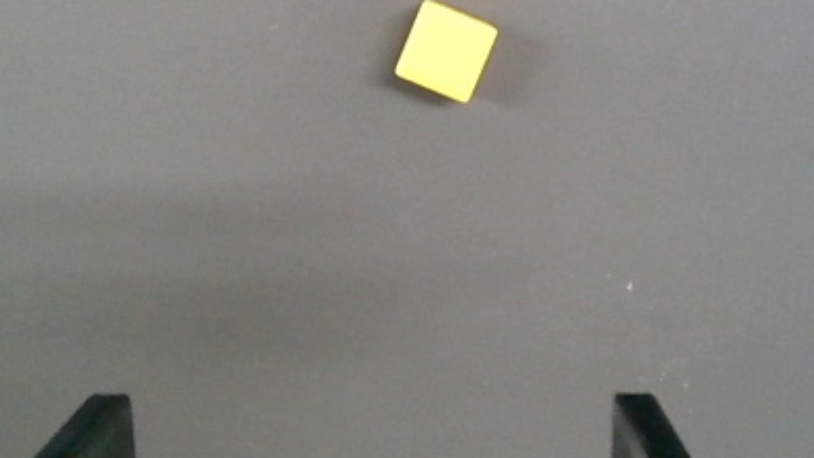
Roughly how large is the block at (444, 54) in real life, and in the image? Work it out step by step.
Actual span ≈ 5.1 cm
Edges: (430, 90), (461, 14)
Apparent span = √((461 - 430)² + (90 - 14)²) = 82 px
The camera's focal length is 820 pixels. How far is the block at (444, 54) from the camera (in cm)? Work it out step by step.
Distance from the camera = focal length × actual span / apparent span = 820 × 5.1 / 82 = 51.0 cm
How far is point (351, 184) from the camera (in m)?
0.58
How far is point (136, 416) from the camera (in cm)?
61.8
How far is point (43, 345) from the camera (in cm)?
61.1
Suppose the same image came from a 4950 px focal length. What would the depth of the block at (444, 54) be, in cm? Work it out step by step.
Distance from the camera = focal length × actual span / apparent span = 4950 × 5.1 / 82 = 307.9 cm
